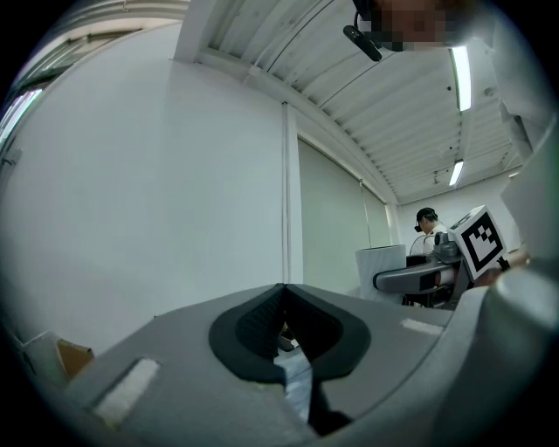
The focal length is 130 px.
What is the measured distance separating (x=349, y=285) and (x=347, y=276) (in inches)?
5.12

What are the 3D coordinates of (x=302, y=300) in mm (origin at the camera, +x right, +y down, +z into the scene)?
(15, 55, 82)

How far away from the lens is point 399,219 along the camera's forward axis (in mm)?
3267

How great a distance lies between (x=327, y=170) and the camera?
1.581 m

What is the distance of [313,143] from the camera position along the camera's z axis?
1.476 m

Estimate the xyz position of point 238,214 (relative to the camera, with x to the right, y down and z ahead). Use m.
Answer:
(-0.203, -0.029, 0.625)

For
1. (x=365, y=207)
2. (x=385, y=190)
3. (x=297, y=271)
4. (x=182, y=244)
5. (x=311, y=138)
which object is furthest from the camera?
(x=385, y=190)

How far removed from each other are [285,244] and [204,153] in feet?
2.128

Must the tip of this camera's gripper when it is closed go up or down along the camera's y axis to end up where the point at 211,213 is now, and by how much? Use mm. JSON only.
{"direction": "up", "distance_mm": 84}

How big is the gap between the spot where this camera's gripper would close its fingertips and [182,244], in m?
0.526

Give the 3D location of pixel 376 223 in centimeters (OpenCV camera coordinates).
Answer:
(195.6, 7.4, 233.3)

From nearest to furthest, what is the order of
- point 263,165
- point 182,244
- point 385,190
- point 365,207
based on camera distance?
point 182,244
point 263,165
point 365,207
point 385,190

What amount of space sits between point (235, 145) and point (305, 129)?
107.2cm

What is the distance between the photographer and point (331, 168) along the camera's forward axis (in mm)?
1671

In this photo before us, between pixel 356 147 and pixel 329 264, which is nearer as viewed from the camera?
pixel 329 264

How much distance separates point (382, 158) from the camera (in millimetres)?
1996

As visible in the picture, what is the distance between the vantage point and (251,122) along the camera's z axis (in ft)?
2.651

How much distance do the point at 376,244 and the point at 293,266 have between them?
219.2cm

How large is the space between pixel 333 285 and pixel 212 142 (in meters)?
1.505

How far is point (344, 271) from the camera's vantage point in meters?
1.330

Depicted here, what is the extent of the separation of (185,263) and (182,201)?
258 millimetres

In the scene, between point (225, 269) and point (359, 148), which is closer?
point (225, 269)

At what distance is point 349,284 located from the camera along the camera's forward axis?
1.349m

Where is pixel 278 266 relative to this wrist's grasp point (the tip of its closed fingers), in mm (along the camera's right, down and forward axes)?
(-20, 194, 568)

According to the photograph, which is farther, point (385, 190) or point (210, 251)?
point (385, 190)

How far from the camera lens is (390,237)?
113.65 inches

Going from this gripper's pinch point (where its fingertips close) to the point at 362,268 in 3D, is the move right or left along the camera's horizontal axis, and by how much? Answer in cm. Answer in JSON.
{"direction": "right", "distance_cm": 11.9}
